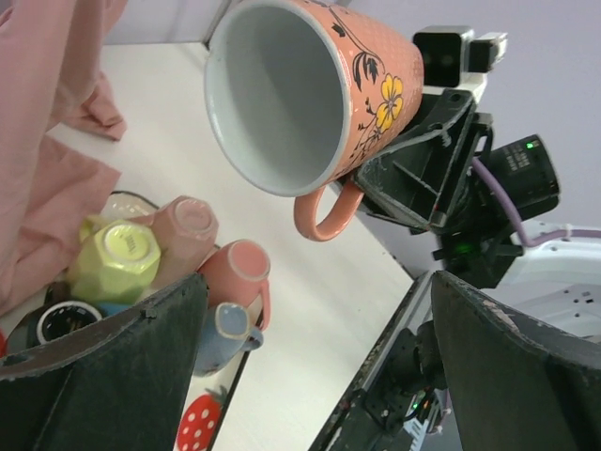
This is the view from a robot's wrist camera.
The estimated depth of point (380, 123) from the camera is 0.18 m.
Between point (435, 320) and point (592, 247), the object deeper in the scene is point (592, 247).
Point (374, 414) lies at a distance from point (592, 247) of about 0.37 m.
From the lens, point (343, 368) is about 0.61 m away.
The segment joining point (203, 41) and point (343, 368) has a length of 0.77 m.
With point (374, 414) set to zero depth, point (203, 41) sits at 0.35 m.
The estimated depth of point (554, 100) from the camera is 0.65 m.
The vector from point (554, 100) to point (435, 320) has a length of 0.68 m.
